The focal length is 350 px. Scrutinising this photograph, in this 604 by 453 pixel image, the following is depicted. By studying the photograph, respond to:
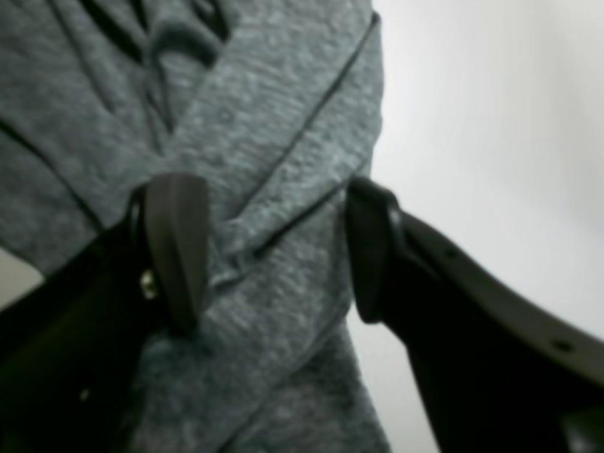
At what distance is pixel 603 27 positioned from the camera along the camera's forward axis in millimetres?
170

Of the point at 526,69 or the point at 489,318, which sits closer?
the point at 489,318

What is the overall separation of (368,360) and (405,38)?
143 mm

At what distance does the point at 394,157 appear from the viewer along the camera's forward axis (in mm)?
153

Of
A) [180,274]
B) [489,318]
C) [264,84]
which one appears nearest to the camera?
[489,318]

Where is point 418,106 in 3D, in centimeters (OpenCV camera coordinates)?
(5.1, -5.3, 15.7)

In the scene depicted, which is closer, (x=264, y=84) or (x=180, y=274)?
(x=180, y=274)

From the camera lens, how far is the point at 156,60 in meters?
0.130

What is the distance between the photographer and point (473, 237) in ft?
0.503

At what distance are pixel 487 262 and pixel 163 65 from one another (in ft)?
0.509

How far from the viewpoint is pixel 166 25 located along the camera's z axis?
12.9 cm

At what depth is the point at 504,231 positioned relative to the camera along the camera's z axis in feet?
0.508

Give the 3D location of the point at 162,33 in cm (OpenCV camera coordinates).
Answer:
(-5.4, -7.4, 12.9)

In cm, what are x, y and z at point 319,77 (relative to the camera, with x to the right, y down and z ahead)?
(0.6, -5.2, 12.1)

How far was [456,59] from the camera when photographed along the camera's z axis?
0.161 metres

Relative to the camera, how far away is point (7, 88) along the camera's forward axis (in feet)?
0.409

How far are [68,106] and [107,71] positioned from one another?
0.020 m

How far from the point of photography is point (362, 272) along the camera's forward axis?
0.318 ft

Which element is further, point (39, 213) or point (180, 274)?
point (39, 213)

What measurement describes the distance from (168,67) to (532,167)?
0.159 meters

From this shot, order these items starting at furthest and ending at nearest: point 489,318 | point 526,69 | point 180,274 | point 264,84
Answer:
point 526,69 → point 264,84 → point 180,274 → point 489,318

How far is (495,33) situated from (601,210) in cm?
9.2

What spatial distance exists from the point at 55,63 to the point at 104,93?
24mm
